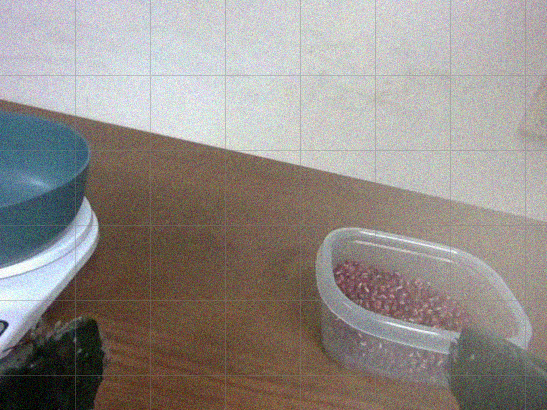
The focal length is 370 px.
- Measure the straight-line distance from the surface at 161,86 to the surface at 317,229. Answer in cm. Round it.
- approx. 34 cm
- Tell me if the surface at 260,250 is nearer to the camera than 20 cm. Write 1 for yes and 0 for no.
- 0
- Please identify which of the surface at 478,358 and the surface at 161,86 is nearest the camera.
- the surface at 478,358
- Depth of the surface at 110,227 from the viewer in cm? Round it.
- approx. 39 cm
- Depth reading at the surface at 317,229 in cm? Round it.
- approx. 47 cm
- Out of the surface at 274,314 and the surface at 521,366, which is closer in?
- the surface at 521,366
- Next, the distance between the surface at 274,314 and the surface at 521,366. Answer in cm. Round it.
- approx. 27 cm
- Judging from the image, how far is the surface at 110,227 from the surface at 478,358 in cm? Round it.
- approx. 38 cm
